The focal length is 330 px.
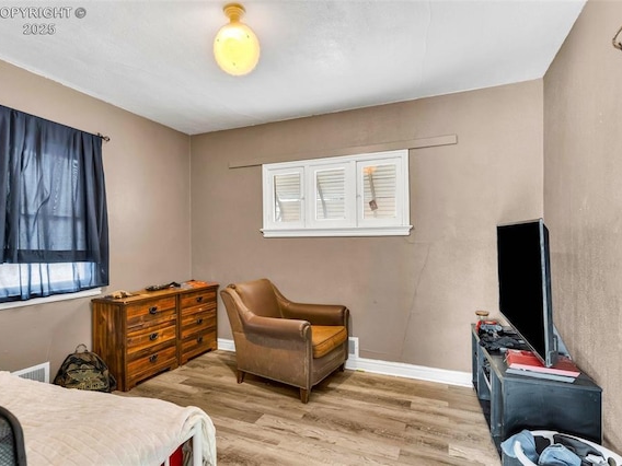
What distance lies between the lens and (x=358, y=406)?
2.55 m

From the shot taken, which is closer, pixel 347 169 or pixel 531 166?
pixel 531 166

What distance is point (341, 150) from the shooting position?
11.0 ft

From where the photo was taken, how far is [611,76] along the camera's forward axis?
5.30 ft

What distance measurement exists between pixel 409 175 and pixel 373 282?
107 cm

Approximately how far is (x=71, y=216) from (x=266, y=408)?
2.23m

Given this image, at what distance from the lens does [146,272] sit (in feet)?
11.3

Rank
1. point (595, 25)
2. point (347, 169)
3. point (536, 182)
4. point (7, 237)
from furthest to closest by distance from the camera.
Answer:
1. point (347, 169)
2. point (536, 182)
3. point (7, 237)
4. point (595, 25)

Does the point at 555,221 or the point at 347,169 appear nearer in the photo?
the point at 555,221

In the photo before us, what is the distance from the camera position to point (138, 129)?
341cm

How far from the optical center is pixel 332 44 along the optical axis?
7.33 ft

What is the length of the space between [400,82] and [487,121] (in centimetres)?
84

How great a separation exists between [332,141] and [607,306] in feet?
8.26

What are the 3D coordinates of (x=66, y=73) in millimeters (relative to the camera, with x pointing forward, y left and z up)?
(2531, 1922, 1249)

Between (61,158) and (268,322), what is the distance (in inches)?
84.9

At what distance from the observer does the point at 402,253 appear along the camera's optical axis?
3.15 metres

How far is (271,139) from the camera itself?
369 cm

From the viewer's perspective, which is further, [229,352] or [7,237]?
[229,352]

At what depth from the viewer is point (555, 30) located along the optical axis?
2138 millimetres

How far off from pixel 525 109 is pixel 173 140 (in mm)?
3561

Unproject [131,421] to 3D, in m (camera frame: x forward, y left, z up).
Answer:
(1.17, 0.64, -0.68)

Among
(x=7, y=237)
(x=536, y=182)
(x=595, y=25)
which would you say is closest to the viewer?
(x=595, y=25)

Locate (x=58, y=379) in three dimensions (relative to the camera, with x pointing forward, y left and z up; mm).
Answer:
(2545, 1995, -1155)
